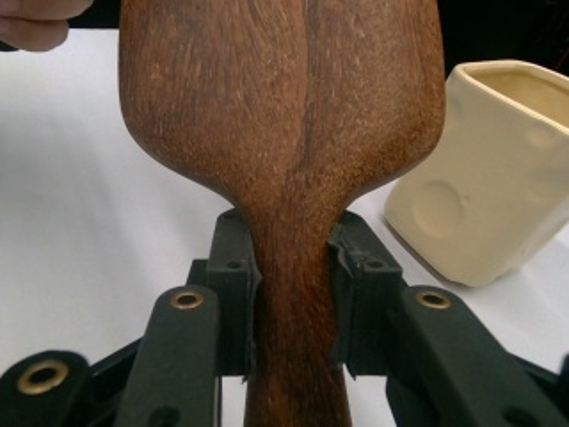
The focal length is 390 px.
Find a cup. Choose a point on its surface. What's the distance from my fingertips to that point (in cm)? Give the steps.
Where the fingertips would meet: pixel (284, 235), depth ~ 11.2 cm
Cup: pixel (532, 150), depth ~ 17.3 cm
Ahead = object depth - fingertip depth = 17.3 - 11.2 = 6.1 cm
Right of the fingertips ~ 11.7 cm
Down from the fingertips ~ -3.5 cm
Distance = sqrt(ahead**2 + right**2 + down**2) = sqrt(6.1**2 + 11.7**2 + (-3.5)**2) = 13.7 cm
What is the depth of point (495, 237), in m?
0.201
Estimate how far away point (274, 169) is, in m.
0.087
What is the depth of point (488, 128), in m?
0.187
